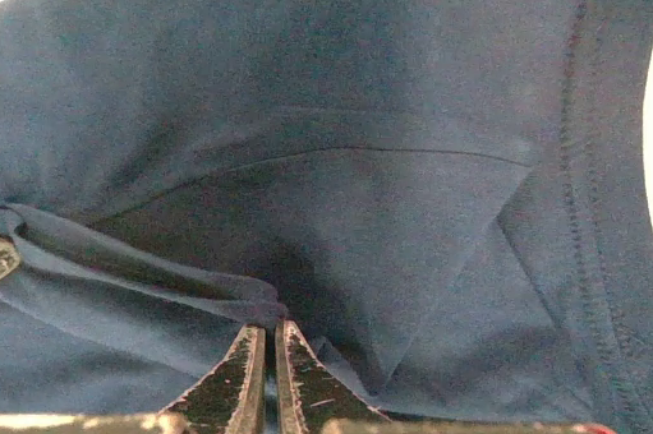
pointing line of jaws within 28 mm of the navy cloth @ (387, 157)
no
What is the depth gap between the gripper fingertips and the navy cloth, along the approach direction only? In millimeters, please. Use a full sentence.
In the pointing direction, the distance still to close between the jaws and the navy cloth is 59 mm.
